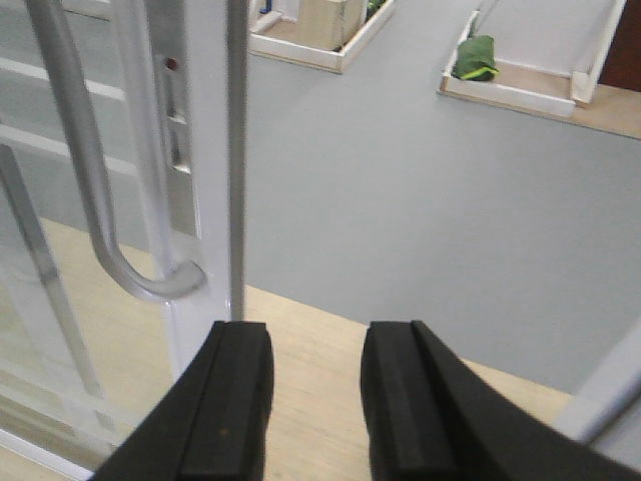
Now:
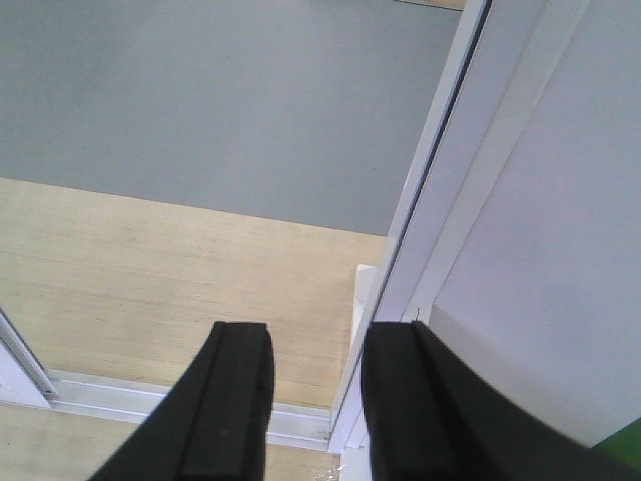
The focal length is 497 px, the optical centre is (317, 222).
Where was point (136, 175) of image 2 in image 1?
[258, 266]
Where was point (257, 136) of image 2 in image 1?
[380, 241]
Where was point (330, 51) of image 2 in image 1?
[462, 161]
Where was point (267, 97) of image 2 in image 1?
[394, 202]
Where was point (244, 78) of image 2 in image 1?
[373, 180]
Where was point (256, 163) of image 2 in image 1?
[377, 270]
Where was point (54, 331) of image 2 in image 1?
hidden
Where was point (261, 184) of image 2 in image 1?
[380, 294]
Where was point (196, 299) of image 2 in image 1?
[298, 415]
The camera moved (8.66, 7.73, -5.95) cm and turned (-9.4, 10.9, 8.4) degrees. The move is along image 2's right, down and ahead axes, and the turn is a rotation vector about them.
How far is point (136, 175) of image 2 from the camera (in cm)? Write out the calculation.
Same point in image 1: (258, 266)
Lens distortion: small
Without the rotation = (258, 266) rotated by (9.4, -10.9, -8.4) degrees = (160, 200)
Disparity in y = 200 - 175 = 25 px
Pixels from centre = 200 - 222 = -22 px
Depth = (focal length * move down - pixels from centre * move ahead) / disparity = (497 * 7.73 - (-22) * (-5.95)) / 25 = (3841.81 - 130.9) / 25 = 3710.91 / 25 = 148.4 cm
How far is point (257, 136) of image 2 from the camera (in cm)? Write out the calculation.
Same point in image 1: (380, 241)
Lens distortion: small
Without the rotation = (380, 241) rotated by (9.4, -10.9, -8.4) degrees = (281, 157)
Disparity in x = 281 - 257 = 24 px
Pixels from centre = 281 - 317 = -36 px
Depth = (focal length * move right - pixels from centre * move ahead) / disparity = (497 * 8.66 - (-36) * (-5.95)) / 24 = (4304.02 - 214.2) / 24 = 4089.82 / 24 = 170.4 cm
